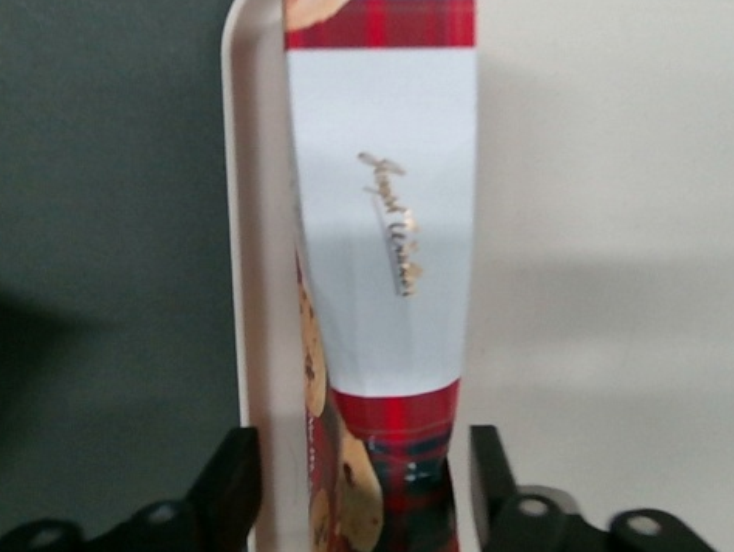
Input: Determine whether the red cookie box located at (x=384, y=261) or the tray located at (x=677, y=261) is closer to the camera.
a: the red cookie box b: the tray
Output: a
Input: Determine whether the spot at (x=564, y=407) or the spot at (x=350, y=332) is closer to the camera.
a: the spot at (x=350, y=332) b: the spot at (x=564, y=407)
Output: a
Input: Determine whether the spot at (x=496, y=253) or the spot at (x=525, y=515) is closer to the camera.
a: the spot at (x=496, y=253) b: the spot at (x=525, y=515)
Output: b
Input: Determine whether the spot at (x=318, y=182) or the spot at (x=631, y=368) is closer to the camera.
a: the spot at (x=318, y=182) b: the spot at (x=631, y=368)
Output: a
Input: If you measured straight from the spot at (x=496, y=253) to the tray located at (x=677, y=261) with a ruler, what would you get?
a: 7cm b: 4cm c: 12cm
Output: a
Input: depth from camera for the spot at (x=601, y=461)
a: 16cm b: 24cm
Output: b
